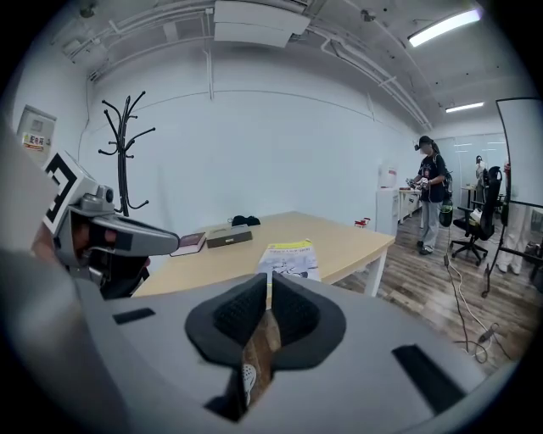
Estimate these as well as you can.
Guess how far the spot at pixel (193, 218) is from the lens. Round it.
1.11 m

distance from camera to the spot at pixel (376, 124)? Round it.
1.67 m

what is distance of the spot at pixel (293, 141) to the camera
Round it.
1.29 m

I'd like the distance from the camera to the spot at pixel (385, 255). Round it.
0.45 m

Compute the depth of the spot at pixel (196, 125) in camera coordinates. Round it.
0.99 m

